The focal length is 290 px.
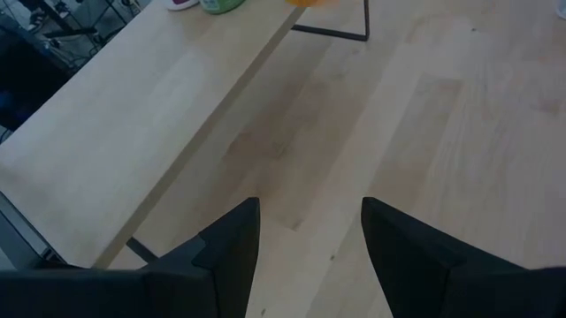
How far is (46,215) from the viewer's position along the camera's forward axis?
0.20 meters

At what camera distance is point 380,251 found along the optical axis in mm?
89

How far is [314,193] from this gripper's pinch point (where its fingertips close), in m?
0.21

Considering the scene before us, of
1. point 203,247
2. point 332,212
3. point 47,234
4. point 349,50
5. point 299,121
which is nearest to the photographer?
point 203,247

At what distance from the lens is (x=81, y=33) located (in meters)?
2.47

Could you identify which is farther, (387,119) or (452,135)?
(387,119)

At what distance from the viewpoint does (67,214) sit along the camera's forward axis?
0.655ft

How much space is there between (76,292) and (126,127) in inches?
8.87

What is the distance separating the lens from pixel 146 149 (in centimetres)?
21.2

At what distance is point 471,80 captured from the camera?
337mm

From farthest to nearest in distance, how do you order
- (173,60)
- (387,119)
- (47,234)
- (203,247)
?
(387,119)
(173,60)
(47,234)
(203,247)

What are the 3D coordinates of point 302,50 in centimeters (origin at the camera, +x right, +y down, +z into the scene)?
(2.7, -17.2, 44.3)

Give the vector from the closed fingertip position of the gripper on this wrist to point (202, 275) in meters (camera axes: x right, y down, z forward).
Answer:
(-0.026, 0.003, -0.054)

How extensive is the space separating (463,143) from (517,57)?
0.460ft

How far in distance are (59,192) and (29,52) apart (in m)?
2.57

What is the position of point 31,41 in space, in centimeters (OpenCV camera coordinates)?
(-181.6, -86.3, 202.8)

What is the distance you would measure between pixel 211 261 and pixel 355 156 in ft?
0.93

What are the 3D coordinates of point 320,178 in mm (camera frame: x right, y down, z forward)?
(40, 20, 326)

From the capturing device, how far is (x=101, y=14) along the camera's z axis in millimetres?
2586

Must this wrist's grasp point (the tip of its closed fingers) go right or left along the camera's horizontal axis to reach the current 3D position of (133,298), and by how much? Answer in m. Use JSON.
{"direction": "left", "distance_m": 0.029}

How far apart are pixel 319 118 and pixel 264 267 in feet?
0.63

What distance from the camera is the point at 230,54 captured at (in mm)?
244

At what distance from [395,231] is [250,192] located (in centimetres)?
27.3

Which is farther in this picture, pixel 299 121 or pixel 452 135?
pixel 299 121

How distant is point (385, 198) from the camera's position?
0.969 ft

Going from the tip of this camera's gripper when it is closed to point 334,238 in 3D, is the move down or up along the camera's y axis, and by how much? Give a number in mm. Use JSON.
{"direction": "down", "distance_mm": 59}

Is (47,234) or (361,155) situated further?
(361,155)
